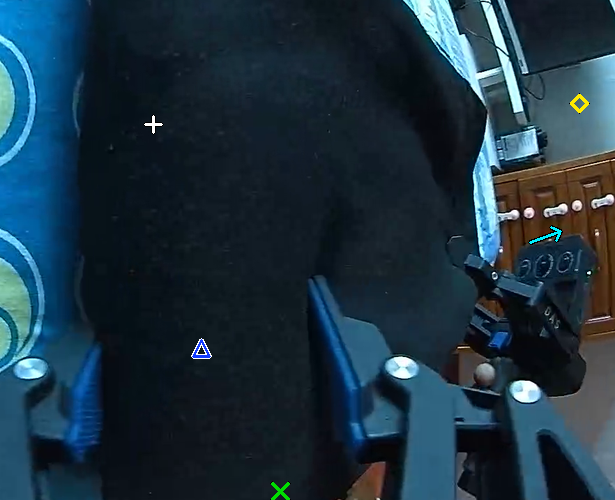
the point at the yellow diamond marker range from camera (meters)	1.60
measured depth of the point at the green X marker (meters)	0.11
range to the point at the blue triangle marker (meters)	0.10
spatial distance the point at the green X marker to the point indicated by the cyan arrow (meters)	1.57
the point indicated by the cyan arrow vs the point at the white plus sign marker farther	point indicated by the cyan arrow
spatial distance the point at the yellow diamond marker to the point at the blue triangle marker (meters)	2.08
